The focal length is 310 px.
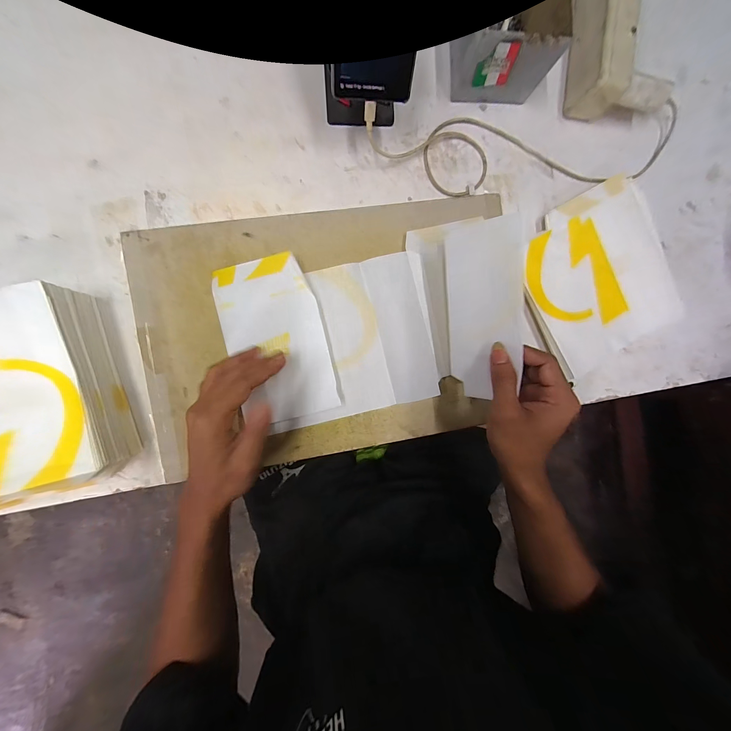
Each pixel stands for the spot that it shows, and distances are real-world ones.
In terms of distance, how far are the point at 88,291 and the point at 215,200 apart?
6.68 inches

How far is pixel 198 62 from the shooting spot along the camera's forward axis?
0.35 meters

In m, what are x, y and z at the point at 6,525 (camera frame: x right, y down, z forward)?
(-1.096, 0.489, 0.946)

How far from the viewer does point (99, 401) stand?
0.990ft

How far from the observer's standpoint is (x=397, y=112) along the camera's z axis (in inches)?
14.51

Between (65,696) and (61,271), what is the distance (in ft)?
5.20

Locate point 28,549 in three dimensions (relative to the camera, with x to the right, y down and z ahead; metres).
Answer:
(-1.064, 0.582, 0.979)

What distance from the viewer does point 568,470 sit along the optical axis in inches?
48.79

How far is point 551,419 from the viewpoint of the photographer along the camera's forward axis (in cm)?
27.1

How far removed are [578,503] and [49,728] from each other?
2.06 meters

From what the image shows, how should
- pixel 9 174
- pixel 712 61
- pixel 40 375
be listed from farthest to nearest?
1. pixel 712 61
2. pixel 9 174
3. pixel 40 375

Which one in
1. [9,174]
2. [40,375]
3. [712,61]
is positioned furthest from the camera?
[712,61]

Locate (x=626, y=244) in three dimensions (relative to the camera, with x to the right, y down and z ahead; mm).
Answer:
(325, -150, 385)

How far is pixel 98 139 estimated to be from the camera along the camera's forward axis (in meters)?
0.34

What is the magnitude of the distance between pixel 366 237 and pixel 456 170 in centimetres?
14.1

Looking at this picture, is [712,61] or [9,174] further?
[712,61]

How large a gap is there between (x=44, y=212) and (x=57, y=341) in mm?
170

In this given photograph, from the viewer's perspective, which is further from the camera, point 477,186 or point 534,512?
point 477,186

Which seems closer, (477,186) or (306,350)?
(306,350)

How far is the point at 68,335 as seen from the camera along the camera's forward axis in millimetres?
288

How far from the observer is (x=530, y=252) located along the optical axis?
371 millimetres

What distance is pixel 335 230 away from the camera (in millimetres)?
365

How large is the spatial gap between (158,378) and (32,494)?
0.14 metres
